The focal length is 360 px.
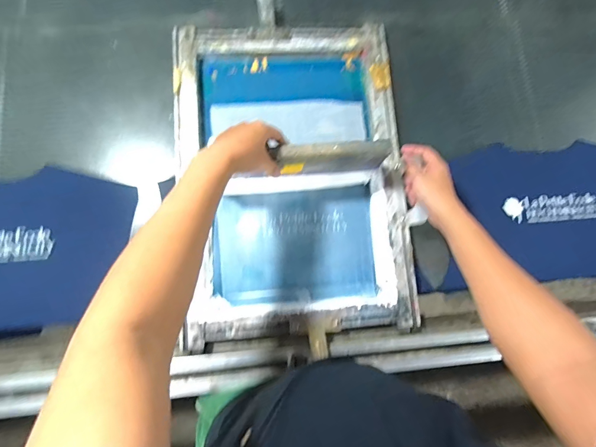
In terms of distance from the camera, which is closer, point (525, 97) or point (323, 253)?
point (323, 253)

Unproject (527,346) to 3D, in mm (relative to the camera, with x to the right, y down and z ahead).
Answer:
(240, 128, 371)

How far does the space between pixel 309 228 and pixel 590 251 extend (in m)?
0.644

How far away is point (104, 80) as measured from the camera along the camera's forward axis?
0.657m

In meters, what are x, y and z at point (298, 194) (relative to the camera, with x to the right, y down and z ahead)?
(0.001, -0.053, 0.646)

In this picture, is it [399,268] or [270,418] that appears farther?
[399,268]

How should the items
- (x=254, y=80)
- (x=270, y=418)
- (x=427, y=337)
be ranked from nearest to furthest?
(x=270, y=418)
(x=427, y=337)
(x=254, y=80)

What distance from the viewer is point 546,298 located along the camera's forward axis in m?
0.395

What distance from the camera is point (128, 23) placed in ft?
2.216

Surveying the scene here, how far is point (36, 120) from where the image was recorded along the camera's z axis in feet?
2.081

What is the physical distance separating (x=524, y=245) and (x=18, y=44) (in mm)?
1152

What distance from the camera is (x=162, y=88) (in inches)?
26.01

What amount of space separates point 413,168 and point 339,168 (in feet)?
0.401

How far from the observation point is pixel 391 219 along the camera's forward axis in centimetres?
63.0

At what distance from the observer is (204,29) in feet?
2.187

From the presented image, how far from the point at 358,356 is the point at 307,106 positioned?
46.4 cm

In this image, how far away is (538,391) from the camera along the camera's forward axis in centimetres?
35.1

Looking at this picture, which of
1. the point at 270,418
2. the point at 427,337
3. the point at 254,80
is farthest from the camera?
the point at 254,80

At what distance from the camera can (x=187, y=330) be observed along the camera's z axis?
576 mm

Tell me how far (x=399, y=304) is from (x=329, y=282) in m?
0.125

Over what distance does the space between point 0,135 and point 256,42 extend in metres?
0.483

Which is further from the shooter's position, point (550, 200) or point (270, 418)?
point (550, 200)

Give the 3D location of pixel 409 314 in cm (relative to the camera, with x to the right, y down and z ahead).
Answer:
(18.9, 15.4, 60.3)
